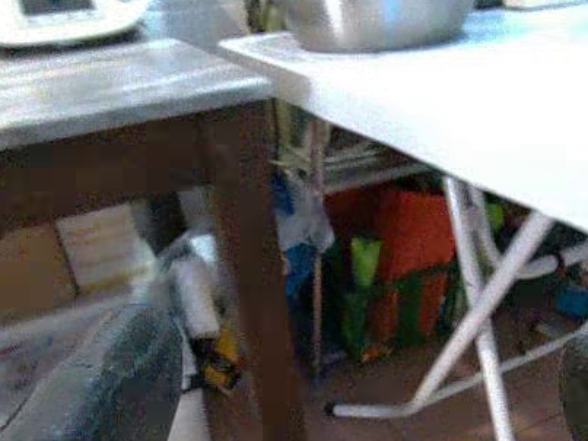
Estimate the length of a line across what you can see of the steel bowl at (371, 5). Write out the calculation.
Real size ≈ 21.8 cm
Opposite edges: (280, 5), (473, 5)
Apparent size = 473 - 280 = 193 px
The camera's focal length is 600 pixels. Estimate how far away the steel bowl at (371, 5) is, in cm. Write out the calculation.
Distance = focal length × real size / apparent size = 600 × 21.8 / 193 = 67.8 cm
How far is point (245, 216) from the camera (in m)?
0.635
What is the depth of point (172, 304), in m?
1.079
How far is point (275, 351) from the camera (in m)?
0.754
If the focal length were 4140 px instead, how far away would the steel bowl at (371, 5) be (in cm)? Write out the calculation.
Distance = focal length × real size / apparent size = 4140 × 21.8 / 193 = 467.6 cm
